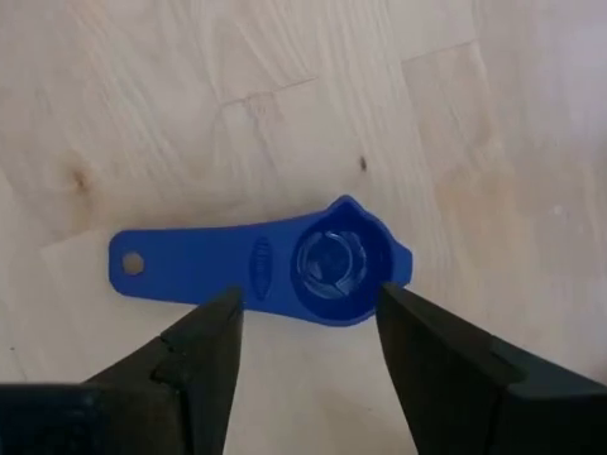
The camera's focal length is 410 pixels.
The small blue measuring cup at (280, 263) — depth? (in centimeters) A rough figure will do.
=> Measured from the camera, the small blue measuring cup at (280, 263) is 17 centimeters away.
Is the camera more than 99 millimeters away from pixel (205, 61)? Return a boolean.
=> True
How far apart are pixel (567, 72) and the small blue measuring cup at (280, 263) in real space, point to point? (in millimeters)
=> The distance separating pixel (567, 72) and the small blue measuring cup at (280, 263) is roughly 198 millimeters.
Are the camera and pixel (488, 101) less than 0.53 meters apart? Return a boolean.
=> True
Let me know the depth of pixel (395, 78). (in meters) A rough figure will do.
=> From the lens, pixel (395, 78) is about 0.21 meters away.
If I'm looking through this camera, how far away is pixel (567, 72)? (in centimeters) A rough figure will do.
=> The camera is separated from pixel (567, 72) by 24 centimeters.
